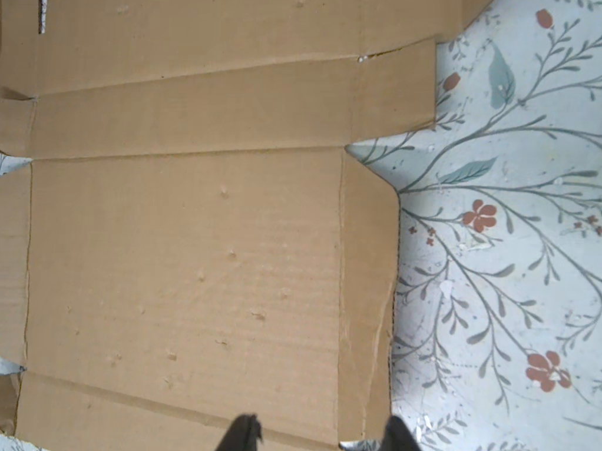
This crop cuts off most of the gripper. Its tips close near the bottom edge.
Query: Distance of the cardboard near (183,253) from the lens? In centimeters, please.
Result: 26.9 centimetres.
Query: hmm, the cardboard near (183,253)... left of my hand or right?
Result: Left.
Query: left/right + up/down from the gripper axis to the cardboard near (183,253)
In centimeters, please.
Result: Left: 8.8 centimetres, then down: 5.7 centimetres.
